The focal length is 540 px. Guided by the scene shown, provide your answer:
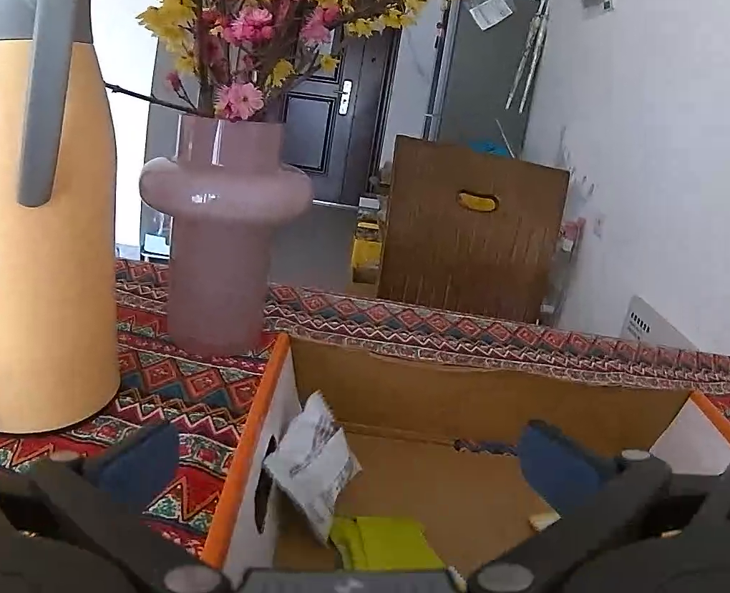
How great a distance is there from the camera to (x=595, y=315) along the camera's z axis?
1.761 meters

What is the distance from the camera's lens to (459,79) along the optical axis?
2.813 metres

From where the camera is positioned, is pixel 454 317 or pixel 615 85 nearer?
pixel 454 317

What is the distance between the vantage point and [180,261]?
1.397 feet

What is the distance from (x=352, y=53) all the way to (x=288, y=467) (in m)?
4.638

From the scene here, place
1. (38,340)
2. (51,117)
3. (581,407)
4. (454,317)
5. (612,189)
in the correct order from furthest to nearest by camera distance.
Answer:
(612,189)
(454,317)
(581,407)
(38,340)
(51,117)

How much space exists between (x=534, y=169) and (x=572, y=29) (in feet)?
5.403

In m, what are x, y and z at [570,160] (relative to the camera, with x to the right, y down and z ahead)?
(0.907, -0.595, 2.179)

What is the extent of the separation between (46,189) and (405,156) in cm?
96.5

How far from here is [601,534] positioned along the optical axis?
67mm

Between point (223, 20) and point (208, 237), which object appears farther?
point (208, 237)

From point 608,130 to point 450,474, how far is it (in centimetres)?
185.7

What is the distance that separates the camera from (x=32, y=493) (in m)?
0.075

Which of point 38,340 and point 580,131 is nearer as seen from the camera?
point 38,340

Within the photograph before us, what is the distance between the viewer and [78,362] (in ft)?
1.005

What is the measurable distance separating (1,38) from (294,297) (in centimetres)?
42.5

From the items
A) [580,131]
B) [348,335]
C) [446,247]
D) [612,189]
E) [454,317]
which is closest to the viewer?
[348,335]

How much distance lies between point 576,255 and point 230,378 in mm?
1860

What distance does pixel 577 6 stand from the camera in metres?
2.152

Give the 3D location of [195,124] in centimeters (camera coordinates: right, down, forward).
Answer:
(-13.3, -13.5, 39.0)

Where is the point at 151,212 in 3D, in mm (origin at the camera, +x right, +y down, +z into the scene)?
(-1142, -452, 2681)

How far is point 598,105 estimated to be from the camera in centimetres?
190.6

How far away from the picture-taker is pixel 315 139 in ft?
15.054
